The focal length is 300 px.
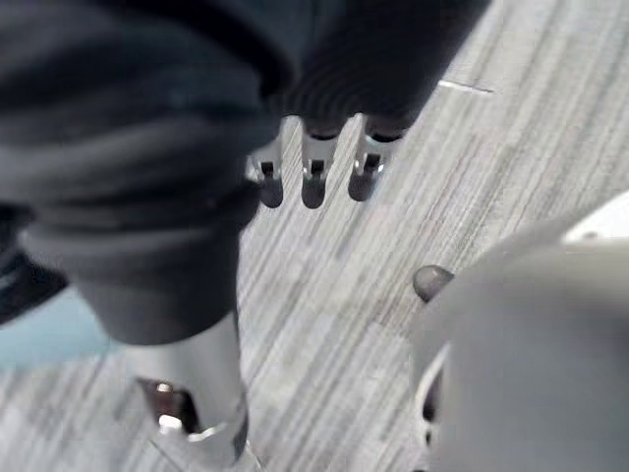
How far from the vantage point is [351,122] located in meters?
0.599

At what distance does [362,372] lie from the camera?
517 millimetres

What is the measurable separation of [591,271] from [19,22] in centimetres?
20.1

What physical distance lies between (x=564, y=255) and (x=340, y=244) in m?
0.410

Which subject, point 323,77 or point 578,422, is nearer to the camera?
point 323,77

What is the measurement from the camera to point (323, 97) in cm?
6.5

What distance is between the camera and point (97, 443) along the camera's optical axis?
68.2cm

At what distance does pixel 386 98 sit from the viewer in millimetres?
70

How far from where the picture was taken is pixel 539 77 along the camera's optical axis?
494mm

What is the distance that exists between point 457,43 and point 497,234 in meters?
0.503

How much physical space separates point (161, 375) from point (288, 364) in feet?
1.781

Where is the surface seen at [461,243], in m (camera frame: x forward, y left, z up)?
(0.495, -0.258, 0.009)

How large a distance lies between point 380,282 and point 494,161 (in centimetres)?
27.8

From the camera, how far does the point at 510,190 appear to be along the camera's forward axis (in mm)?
483

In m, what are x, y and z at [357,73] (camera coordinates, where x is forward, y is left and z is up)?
(0.063, -0.011, 0.037)

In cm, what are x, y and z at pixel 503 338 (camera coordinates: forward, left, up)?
(15.0, -10.0, -4.6)

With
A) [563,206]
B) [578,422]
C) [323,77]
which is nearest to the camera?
[323,77]

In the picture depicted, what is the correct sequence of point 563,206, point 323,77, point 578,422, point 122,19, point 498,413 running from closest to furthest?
point 122,19
point 323,77
point 578,422
point 498,413
point 563,206

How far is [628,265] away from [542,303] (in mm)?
37

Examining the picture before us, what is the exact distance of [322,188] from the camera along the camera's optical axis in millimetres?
166

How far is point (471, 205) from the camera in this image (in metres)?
0.499

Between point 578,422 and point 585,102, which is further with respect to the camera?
point 585,102

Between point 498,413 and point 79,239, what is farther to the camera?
point 498,413
